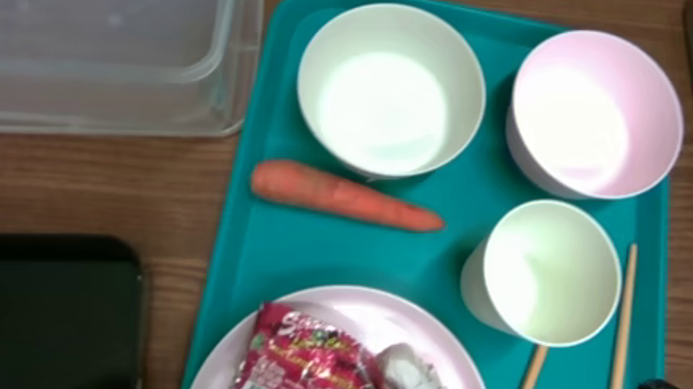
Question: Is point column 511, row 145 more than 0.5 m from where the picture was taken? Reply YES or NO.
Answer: NO

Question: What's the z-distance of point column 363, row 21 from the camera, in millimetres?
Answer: About 346 mm

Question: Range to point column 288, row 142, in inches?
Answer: About 14.3 in

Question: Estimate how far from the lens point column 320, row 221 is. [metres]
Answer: About 0.350 m

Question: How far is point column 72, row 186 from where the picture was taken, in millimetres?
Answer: About 352 mm

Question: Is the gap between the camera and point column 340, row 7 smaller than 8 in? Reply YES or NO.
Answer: NO

